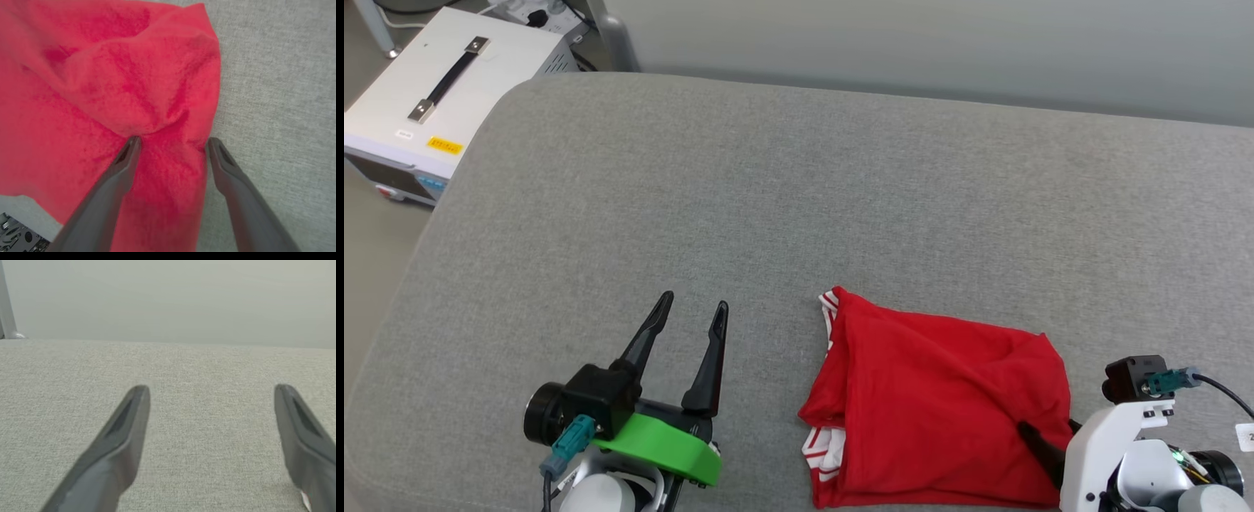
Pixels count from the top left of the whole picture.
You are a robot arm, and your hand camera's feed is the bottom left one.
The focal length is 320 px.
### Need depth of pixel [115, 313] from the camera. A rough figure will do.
It's about 68 cm away.

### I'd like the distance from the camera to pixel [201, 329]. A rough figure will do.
It's roughly 70 cm from the lens.

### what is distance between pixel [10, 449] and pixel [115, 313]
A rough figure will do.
Just about 46 cm.

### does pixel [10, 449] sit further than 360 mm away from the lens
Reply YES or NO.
NO.

